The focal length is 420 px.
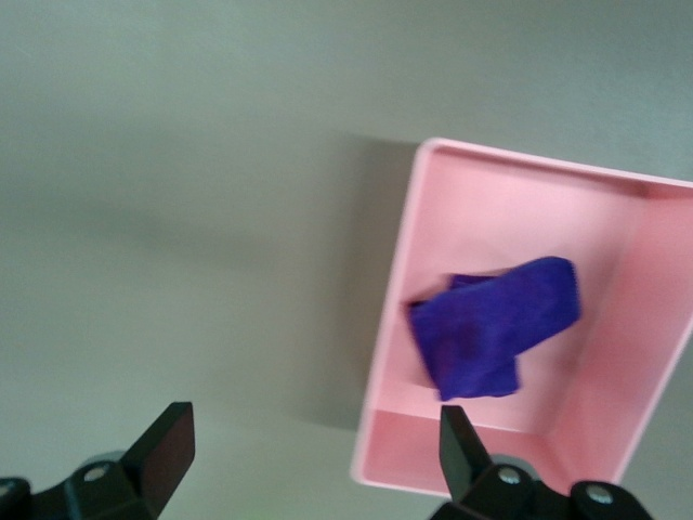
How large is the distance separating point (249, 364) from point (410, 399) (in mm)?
191

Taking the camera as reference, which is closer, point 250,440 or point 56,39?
point 56,39

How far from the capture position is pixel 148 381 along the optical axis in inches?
19.50

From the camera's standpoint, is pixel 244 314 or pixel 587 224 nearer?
pixel 587 224

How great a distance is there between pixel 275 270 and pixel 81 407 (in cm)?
31.5

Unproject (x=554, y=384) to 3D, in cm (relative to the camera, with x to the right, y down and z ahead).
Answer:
(23.3, 13.9, 47.1)

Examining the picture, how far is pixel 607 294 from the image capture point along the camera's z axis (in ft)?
1.419

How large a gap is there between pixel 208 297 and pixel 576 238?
0.386 metres

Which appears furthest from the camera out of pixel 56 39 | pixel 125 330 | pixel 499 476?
pixel 125 330

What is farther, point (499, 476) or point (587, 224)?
point (587, 224)

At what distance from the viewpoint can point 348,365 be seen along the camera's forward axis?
0.475 metres

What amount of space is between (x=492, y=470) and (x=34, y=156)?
19.19 inches

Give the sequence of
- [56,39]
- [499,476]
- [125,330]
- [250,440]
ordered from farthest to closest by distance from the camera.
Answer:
[250,440]
[125,330]
[56,39]
[499,476]

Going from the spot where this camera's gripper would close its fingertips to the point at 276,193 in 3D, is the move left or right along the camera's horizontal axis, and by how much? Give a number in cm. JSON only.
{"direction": "left", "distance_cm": 6.0}

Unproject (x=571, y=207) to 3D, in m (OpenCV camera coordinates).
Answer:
(0.216, -0.053, 0.405)

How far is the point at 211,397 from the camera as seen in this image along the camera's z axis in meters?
0.498

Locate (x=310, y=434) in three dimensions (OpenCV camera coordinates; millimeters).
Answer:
(-48, 212, 511)

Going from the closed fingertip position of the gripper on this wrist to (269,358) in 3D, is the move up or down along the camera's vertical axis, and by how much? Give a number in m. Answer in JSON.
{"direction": "down", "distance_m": 0.050}

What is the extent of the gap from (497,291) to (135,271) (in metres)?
0.377

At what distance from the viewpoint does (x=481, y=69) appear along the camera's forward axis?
14.49 inches

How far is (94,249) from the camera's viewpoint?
44.0 centimetres

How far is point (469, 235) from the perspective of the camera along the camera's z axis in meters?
0.419

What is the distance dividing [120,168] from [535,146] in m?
0.399

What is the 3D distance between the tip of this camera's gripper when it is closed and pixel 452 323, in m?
0.286

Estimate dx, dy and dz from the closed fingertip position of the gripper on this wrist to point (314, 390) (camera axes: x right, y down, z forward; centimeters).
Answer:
(-3.0, 9.0, 32.5)

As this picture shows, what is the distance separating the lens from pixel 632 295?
401 millimetres

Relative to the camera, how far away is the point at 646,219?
0.396 m
